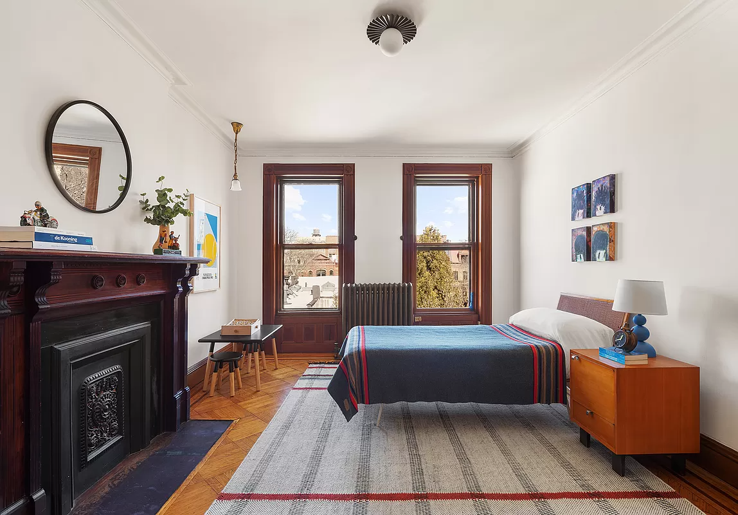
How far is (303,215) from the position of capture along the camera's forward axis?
513 cm

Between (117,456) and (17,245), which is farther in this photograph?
(117,456)

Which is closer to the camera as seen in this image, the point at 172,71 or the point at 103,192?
the point at 103,192

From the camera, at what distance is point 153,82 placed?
2.84 metres

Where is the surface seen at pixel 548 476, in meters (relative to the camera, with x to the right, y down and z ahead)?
(1.04, 1.27, 2.14)

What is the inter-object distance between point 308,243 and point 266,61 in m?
2.63

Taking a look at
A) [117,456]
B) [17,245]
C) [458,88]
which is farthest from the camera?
[458,88]

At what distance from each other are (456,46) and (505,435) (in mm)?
2821

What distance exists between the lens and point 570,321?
9.55 ft

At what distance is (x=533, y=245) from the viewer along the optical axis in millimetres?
4562

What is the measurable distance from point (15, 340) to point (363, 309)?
356 cm

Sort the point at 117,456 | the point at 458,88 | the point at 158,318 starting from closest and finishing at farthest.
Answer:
1. the point at 117,456
2. the point at 158,318
3. the point at 458,88

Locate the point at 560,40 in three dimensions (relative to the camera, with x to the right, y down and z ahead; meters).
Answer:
(1.33, -1.50, 2.55)

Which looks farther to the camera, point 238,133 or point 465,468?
point 238,133

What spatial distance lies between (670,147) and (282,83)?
2.96m

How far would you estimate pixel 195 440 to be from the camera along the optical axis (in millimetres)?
2588

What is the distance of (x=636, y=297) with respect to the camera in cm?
224

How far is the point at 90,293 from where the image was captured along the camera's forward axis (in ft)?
6.33

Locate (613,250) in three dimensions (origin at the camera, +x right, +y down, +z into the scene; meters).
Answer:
(2.02, -0.06, 3.05)

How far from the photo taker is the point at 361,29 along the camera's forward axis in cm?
244

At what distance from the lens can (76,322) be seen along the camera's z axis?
192 centimetres

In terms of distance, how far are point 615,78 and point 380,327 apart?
2925 mm

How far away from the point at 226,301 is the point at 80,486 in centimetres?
283
